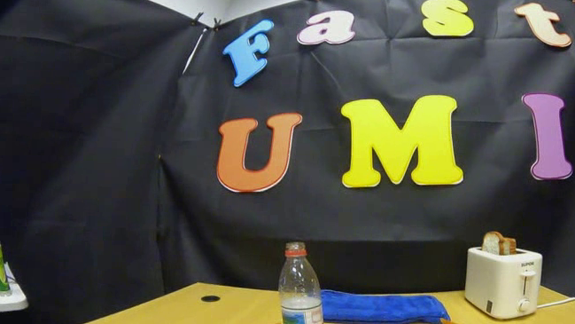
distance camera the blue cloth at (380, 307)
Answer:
50.0 centimeters.
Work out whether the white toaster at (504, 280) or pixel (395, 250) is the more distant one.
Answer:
Pixel (395, 250).
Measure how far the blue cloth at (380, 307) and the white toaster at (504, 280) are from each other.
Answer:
27.1 centimeters.
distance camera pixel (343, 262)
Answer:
67.9 centimeters.
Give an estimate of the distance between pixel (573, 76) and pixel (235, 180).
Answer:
117.3 centimeters.
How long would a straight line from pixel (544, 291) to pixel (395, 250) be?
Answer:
43.1 centimeters.
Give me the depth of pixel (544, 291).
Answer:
40.8 centimeters.
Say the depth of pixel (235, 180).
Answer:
88.5 centimeters.
